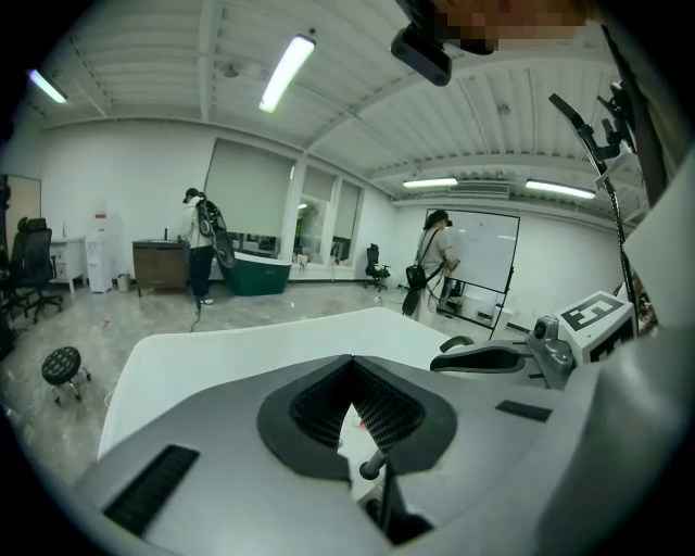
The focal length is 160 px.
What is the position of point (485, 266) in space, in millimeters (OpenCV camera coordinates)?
(1583, -102, 1587)

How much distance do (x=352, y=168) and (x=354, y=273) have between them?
256.9 cm

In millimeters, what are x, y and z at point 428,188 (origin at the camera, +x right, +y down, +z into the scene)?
(1968, -2185, 3603)

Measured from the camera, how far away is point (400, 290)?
4.42 meters

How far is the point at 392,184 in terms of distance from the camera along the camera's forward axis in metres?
3.90

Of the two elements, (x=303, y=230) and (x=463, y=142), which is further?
(x=303, y=230)

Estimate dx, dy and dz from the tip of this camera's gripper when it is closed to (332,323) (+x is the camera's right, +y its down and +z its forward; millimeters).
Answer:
(-103, 213, 779)

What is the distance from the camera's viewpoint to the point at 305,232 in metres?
3.41

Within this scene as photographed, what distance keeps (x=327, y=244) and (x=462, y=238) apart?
8.986 feet

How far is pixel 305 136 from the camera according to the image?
7.788 feet

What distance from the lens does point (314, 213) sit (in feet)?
11.13

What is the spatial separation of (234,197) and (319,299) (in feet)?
7.74

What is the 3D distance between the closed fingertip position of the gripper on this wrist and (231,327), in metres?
1.90

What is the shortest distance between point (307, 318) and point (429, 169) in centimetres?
331.2

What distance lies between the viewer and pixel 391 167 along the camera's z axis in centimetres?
314.2

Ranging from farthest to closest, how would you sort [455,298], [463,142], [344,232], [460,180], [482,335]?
[344,232] > [455,298] > [460,180] > [482,335] > [463,142]

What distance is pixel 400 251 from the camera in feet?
15.54

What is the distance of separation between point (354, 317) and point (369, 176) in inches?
146.64

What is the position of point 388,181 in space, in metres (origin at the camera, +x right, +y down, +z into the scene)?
(0.988, -2.414, 3.837)

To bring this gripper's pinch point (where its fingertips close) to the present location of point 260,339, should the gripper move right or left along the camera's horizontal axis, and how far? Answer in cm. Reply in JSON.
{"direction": "left", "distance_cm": 39.8}

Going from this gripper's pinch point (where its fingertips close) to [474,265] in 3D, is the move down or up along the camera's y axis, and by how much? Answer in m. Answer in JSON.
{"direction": "up", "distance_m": 0.171}

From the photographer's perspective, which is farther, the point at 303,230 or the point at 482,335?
the point at 303,230

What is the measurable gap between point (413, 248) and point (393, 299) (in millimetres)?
1753

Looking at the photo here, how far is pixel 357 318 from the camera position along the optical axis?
1.02m

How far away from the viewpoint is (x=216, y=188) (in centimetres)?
209.5

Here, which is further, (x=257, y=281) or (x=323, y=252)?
(x=323, y=252)

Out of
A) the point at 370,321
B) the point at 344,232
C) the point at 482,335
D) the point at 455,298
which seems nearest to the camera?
the point at 370,321
